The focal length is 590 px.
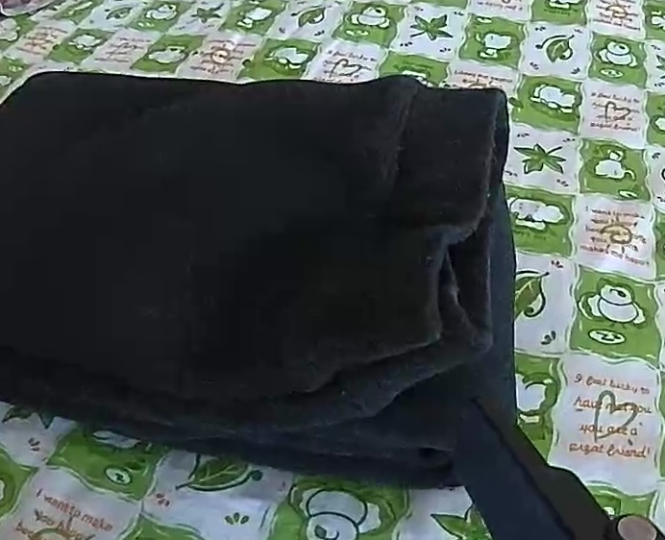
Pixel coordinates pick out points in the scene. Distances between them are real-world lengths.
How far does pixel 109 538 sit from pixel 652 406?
0.608ft

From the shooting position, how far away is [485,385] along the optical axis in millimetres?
158

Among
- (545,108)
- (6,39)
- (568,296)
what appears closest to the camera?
(568,296)

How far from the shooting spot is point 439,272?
0.14 m

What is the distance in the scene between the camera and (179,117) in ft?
0.64

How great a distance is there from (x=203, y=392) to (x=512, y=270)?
11.1 cm

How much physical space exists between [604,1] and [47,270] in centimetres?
37.3

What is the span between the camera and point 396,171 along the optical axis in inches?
6.93

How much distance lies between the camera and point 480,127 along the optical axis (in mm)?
171

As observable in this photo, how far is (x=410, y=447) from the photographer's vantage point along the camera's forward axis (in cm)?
15.7

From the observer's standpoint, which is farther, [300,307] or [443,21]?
[443,21]

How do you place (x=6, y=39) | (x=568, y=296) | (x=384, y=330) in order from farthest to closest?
(x=6, y=39) → (x=568, y=296) → (x=384, y=330)

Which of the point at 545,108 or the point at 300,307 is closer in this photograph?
the point at 300,307

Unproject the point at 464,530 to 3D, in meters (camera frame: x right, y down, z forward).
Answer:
(0.043, 0.078, 0.164)

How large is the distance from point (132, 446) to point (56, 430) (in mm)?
30

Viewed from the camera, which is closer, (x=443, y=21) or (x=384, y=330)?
(x=384, y=330)

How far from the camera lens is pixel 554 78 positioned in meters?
0.31

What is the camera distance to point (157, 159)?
18.7 centimetres

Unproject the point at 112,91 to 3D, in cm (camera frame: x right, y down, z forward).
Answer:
(-9.0, -7.4, 22.5)

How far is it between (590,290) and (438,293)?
0.366 feet

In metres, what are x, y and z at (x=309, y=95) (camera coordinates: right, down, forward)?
(-0.006, -0.058, 0.190)

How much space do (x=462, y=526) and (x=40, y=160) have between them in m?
0.19

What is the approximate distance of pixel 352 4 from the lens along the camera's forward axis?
361 millimetres
